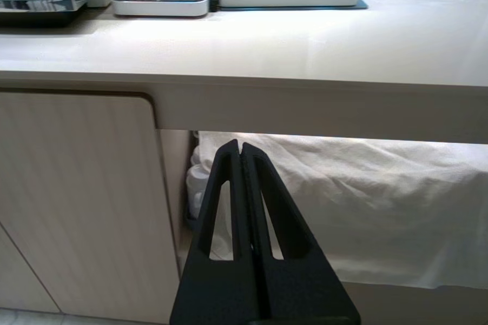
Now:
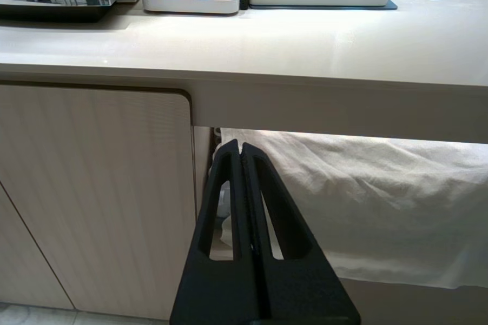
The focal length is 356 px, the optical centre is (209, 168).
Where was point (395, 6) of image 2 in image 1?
[366, 6]
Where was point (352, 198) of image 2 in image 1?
[329, 199]
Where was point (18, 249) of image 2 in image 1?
[0, 253]
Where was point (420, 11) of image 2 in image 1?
[391, 10]
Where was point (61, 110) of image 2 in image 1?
[28, 115]
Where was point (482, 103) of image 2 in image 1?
[442, 102]
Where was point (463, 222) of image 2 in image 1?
[442, 221]
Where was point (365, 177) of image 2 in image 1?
[342, 177]
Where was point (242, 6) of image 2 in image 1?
[211, 9]
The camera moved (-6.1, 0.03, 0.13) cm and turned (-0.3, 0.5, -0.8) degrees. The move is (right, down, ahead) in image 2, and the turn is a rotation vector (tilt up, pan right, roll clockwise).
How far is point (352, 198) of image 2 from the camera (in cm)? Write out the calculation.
Same point in image 1: (329, 199)
Lens distortion: small
Without the rotation = (329, 199) rotated by (0.3, -0.5, 0.8) degrees = (325, 199)
Disparity in x = 325 - 352 = -27 px
Pixels from centre = 325 - 209 = 116 px
Depth = (focal length * move right - pixels from centre * move ahead) / disparity = (356 * (-6.1) - 116 * 0.13) / (-27) = (-2171.6 - 15.08) / (-27) = -2186.68 / (-27) = 81.0 cm
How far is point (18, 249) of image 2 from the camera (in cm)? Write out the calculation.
Same point in image 1: (0, 253)
Lens distortion: small
Without the rotation = (0, 253) rotated by (0.3, -0.5, 0.8) degrees = (-5, 249)
Disparity in x = -5 - 18 = -23 px
Pixels from centre = -5 - 209 = -214 px
Depth = (focal length * move right - pixels from centre * move ahead) / disparity = (356 * (-6.1) - (-214) * 0.13) / (-23) = (-2171.6 - (-27.82)) / (-23) = -2143.78 / (-23) = 93.2 cm
